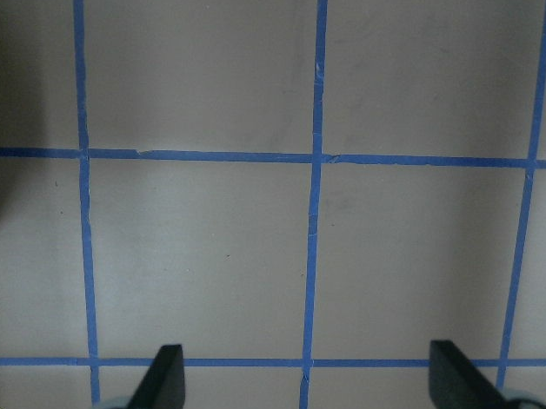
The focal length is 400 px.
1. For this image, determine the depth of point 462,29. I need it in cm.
About 41.7 centimeters.
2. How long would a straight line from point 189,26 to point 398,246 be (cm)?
About 32.3 centimeters.
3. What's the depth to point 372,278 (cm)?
About 45.9 centimeters.
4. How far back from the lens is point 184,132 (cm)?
About 42.4 centimeters.
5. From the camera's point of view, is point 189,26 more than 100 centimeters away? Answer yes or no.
No.
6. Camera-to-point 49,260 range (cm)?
About 44.1 centimeters.
